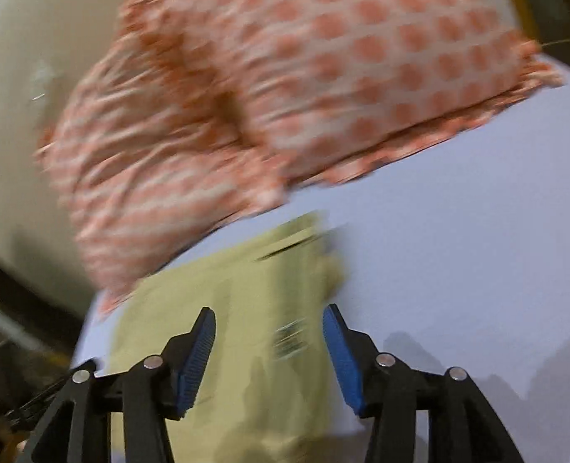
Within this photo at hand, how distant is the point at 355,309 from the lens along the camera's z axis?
169 mm

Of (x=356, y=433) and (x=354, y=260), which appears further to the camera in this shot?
(x=354, y=260)

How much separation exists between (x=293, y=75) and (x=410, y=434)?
0.847ft

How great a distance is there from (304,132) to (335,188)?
0.217ft

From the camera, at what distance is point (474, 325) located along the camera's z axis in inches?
4.41

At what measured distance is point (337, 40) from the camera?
0.18 meters

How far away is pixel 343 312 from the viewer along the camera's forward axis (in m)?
0.17

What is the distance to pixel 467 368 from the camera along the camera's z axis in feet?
0.33

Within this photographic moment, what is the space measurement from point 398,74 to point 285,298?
0.21m

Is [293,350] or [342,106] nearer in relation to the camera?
[293,350]

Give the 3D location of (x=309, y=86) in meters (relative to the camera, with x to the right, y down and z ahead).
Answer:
(0.025, -0.135, 0.212)

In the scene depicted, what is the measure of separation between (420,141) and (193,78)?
33.6cm

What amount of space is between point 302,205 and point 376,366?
0.731 feet

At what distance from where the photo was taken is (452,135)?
0.675ft

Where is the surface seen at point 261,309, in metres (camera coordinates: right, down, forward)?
(-0.018, 0.059, 0.187)

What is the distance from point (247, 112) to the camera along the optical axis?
0.991 ft

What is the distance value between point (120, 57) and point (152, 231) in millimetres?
295

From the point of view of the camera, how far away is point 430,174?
0.20 metres

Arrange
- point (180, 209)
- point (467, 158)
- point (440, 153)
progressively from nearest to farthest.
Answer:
point (467, 158) → point (440, 153) → point (180, 209)

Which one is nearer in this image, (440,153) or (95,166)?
(440,153)

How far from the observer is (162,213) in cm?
35.0

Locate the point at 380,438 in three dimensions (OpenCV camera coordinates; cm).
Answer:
(2.2, 4.5, 4.0)

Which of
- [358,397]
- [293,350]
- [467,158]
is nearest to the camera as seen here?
[358,397]
